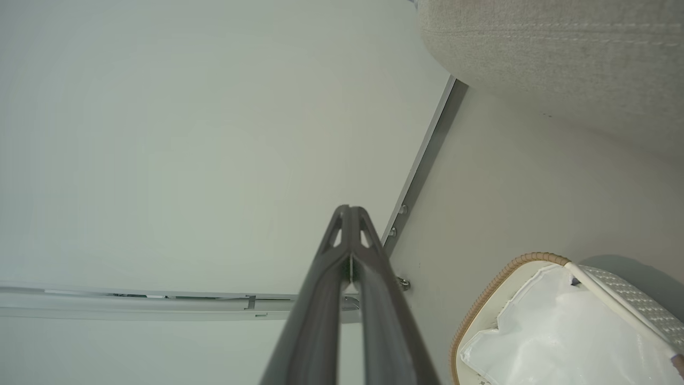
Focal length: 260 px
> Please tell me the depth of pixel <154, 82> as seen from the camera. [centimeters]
Estimated at 54 cm.
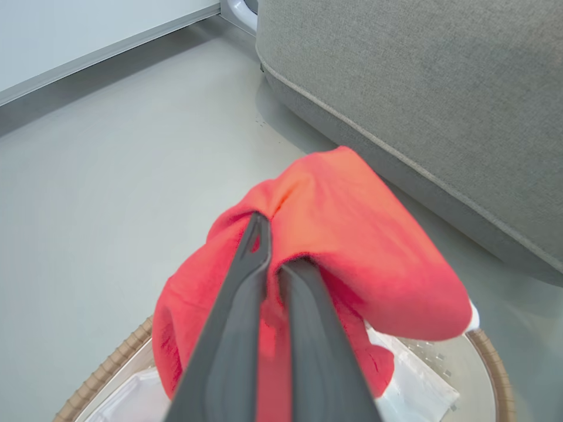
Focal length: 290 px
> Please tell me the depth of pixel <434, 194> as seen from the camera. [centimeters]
Estimated at 33 cm.
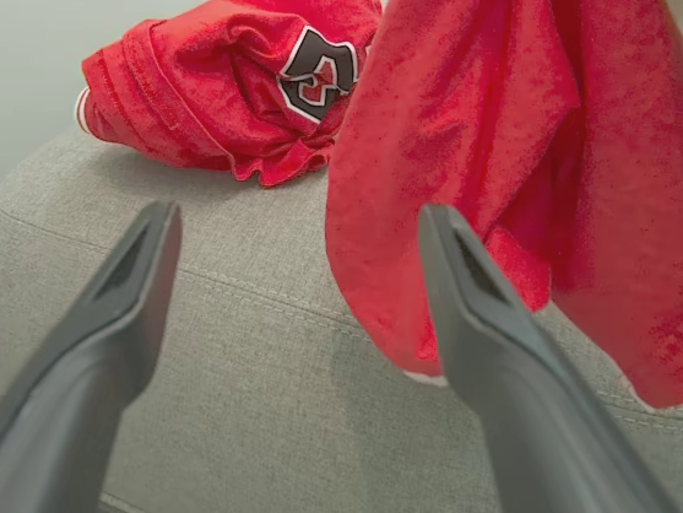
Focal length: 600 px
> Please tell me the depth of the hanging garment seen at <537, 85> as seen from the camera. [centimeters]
Estimated at 19 cm.
